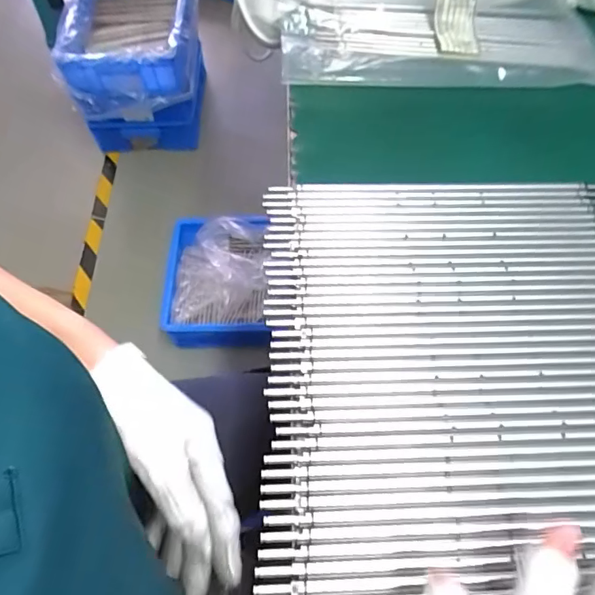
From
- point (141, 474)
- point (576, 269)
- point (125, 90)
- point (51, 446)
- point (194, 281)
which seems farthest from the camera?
point (125, 90)

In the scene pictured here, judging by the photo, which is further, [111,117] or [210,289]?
[111,117]

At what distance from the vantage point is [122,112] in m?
1.253

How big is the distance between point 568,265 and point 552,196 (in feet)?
0.202

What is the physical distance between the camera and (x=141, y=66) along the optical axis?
1125mm

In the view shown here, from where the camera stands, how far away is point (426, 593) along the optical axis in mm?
224

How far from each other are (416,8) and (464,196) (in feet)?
0.824

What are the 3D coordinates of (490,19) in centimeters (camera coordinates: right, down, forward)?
(20.2, -29.0, 48.8)

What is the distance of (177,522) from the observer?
26.2 cm

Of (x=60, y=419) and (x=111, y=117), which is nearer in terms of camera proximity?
(x=60, y=419)

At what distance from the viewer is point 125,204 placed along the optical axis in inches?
57.69

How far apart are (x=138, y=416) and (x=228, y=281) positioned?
2.603 feet

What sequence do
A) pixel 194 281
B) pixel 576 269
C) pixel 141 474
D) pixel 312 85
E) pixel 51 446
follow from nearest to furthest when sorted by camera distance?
pixel 51 446, pixel 141 474, pixel 576 269, pixel 312 85, pixel 194 281

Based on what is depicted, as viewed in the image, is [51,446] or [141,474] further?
[141,474]

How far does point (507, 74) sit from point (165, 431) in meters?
0.432

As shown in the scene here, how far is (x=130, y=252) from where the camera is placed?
1539mm

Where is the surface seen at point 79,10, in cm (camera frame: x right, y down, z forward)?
(-54.1, -71.2, 118.1)

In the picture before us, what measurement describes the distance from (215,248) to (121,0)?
2.398 feet

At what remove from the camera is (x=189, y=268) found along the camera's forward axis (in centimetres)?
112.7

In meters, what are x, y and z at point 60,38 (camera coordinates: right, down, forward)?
(-0.560, -0.611, 1.128)

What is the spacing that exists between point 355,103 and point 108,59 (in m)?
0.908

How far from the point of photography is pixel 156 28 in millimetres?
1229

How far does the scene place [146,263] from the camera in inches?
61.22
